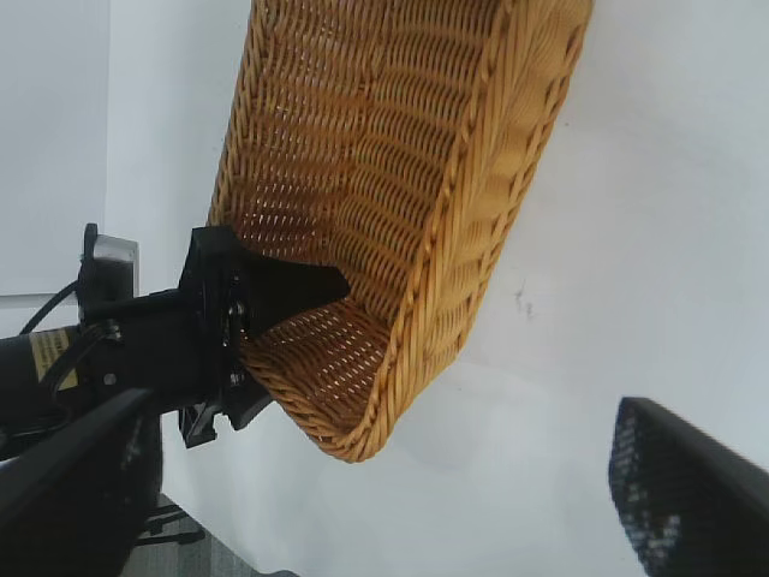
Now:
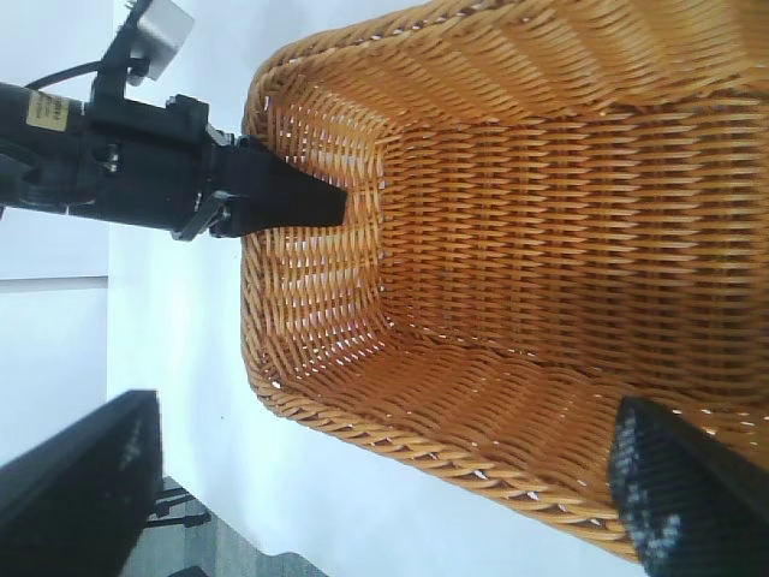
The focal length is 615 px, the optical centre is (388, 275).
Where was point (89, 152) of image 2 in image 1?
moved
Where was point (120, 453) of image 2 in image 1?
on the gripper
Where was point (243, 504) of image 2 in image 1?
[238, 521]
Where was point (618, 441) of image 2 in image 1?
on the gripper
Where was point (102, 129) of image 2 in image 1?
moved
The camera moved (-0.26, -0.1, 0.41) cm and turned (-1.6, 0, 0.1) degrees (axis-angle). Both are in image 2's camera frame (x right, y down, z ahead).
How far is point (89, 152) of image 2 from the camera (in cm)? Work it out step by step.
In image 1: it moved, so can't triangulate
Depth ~ 25.6 cm
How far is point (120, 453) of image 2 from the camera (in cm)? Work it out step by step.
In image 1: it moves with the camera, so can't triangulate
Depth ~ 10.3 cm
